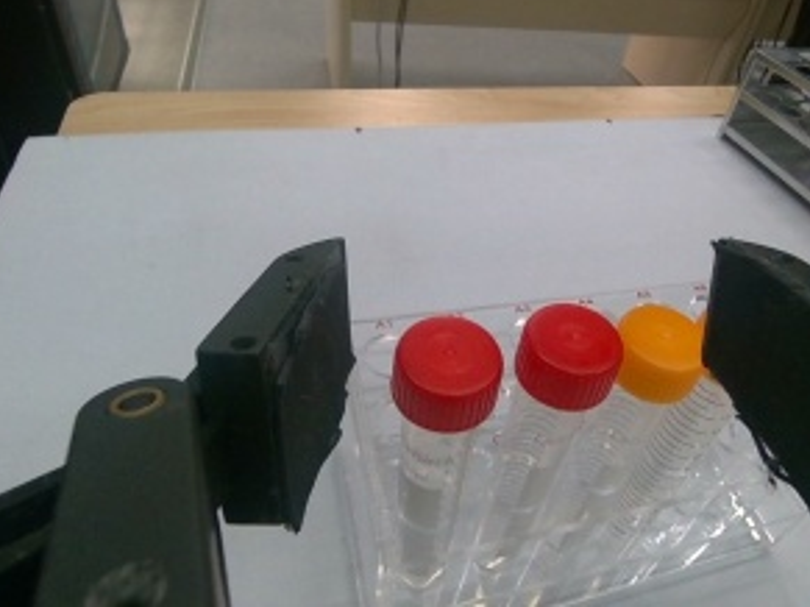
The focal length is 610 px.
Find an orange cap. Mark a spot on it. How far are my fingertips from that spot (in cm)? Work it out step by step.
Where the fingertips would meet: pixel (521, 283), depth ≈ 11.2 cm
Orange cap: pixel (661, 368), depth ≈ 12.8 cm
Forward = object depth - fingertip depth = 12.8 - 11.2 = 1.6 cm
Right of the fingertips ≈ 3.1 cm
Down from the fingertips ≈ 1.8 cm
Distance = √(forward² + right² + down²) = √(1.6² + 3.1² + 1.8²) = 3.9 cm
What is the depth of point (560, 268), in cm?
33.9
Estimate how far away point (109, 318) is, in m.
0.270
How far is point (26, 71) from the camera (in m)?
1.159
